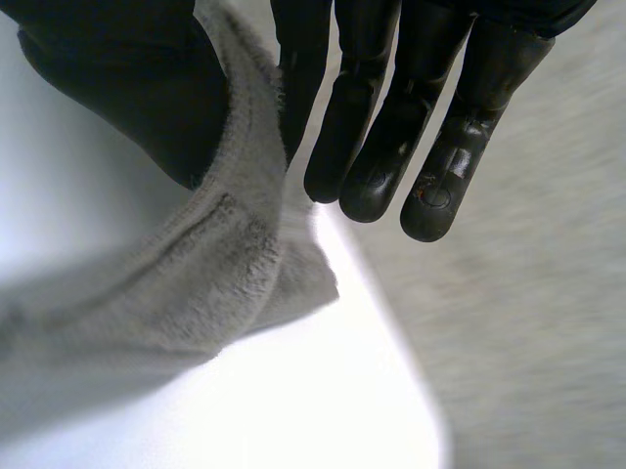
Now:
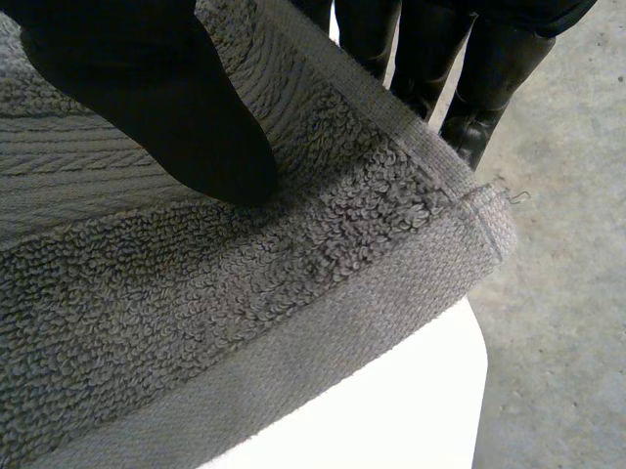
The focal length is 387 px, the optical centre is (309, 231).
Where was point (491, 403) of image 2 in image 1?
out of view
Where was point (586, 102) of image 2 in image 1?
[507, 225]
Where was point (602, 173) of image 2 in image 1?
[526, 282]
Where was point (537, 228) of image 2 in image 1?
[481, 326]
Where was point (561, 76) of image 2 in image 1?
[487, 205]
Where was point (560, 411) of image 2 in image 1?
out of view
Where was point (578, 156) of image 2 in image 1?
[507, 268]
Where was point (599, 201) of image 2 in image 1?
[527, 304]
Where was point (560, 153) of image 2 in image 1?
[493, 265]
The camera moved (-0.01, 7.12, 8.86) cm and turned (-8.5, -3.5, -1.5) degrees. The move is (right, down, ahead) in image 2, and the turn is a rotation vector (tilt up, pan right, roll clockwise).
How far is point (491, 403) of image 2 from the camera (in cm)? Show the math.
In image 1: out of view, so can't triangulate
Estimated depth ~ 60.2 cm
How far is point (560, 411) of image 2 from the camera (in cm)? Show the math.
In image 1: out of view, so can't triangulate
Estimated depth ~ 55.8 cm
